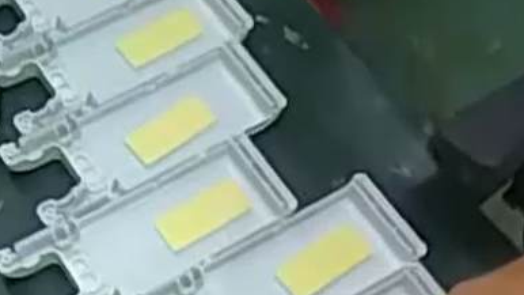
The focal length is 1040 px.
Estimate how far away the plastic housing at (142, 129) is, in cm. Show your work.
Opposite edges: (13, 171), (257, 64)
Actual span: about 10.1 cm
Span in the image = sqrt((257 - 13)^2 + (171 - 64)^2) = 266 px
Depth = focal length * actual span / span in the image = 1040 * 10.1 / 266 = 39.5 cm
